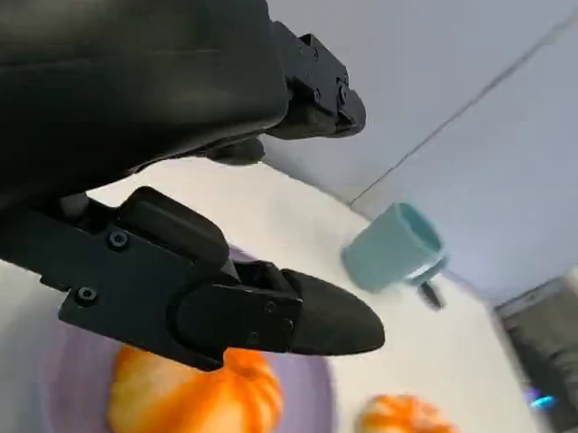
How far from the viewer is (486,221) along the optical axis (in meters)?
0.512

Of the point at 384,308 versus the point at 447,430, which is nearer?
the point at 447,430

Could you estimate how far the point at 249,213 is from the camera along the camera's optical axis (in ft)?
1.304

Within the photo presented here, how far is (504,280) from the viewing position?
1.907 feet

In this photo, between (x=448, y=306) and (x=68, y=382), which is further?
(x=448, y=306)

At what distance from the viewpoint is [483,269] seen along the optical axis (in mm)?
571

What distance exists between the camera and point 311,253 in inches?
16.08

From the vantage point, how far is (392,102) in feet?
1.394

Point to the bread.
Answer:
(197, 399)

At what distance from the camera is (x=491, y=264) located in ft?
1.847

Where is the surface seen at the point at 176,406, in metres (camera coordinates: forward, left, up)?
(0.184, 0.055, -0.093)

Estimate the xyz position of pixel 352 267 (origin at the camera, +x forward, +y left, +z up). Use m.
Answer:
(0.421, -0.070, -0.057)

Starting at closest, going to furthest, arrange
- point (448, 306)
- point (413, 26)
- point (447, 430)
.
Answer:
point (447, 430) < point (413, 26) < point (448, 306)

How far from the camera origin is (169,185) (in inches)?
14.10

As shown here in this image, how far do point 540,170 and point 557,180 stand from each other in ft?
0.095

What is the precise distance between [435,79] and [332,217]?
199 millimetres

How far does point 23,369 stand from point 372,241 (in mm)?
308

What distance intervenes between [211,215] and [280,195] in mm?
113
